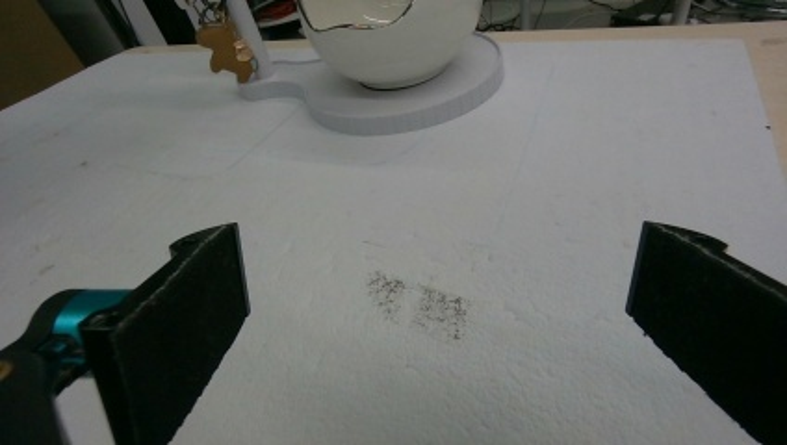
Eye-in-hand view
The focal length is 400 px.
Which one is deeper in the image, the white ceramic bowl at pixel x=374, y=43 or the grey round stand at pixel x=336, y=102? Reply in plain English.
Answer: Between the grey round stand at pixel x=336, y=102 and the white ceramic bowl at pixel x=374, y=43, the one lying at greater depth is the grey round stand.
